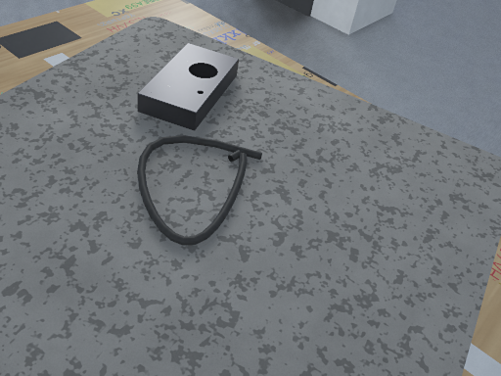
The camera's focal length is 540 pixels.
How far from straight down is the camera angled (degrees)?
47
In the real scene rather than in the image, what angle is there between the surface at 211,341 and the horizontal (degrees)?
0
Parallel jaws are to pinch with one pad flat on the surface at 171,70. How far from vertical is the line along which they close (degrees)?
0
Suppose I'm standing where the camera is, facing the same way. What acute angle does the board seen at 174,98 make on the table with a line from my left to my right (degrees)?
70
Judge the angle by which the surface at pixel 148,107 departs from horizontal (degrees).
90
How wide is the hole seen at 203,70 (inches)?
1
